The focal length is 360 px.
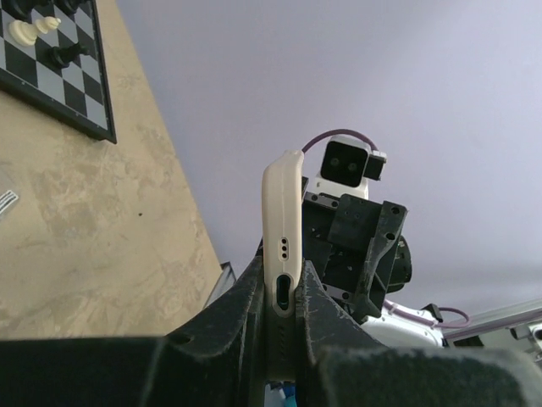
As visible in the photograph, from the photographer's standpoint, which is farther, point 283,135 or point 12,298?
point 283,135

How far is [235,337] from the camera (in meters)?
0.075

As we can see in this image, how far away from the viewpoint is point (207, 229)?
2.682 ft

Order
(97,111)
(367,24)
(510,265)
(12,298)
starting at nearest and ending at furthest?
1. (12,298)
2. (97,111)
3. (367,24)
4. (510,265)

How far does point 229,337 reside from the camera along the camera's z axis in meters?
0.075

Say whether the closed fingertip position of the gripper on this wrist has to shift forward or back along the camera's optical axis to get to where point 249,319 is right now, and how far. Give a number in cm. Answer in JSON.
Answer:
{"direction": "back", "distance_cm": 5.7}

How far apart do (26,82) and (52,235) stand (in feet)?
0.512

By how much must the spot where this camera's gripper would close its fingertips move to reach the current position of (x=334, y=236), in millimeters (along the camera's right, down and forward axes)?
(52, 4, 174)

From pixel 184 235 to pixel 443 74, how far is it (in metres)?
0.585

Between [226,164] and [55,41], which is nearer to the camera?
[55,41]

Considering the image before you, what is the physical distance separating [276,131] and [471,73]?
40.1 centimetres

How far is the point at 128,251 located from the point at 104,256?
4.9cm

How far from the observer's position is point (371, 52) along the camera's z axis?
0.689 m

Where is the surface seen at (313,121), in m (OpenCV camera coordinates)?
(0.088, -0.165, 0.732)

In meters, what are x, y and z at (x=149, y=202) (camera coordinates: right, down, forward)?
(-0.191, -0.002, 0.594)

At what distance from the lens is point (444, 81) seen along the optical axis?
688mm

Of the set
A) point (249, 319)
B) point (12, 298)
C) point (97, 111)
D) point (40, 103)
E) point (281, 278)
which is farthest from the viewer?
point (97, 111)

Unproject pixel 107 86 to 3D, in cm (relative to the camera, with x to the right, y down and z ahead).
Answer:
(-22.9, -16.4, 53.1)

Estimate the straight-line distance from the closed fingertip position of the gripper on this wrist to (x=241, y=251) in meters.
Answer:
0.691

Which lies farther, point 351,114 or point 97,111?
point 351,114

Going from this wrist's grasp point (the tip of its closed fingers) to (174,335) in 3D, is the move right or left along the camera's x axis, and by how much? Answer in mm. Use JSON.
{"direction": "left", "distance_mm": 25}

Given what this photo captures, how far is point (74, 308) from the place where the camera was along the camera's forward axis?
385 millimetres

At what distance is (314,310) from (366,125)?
2.247ft

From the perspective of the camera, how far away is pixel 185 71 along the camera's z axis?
2.410 feet

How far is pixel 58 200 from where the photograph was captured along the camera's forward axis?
0.409 metres

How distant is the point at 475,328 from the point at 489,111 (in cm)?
47.1

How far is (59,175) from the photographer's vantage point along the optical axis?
422mm
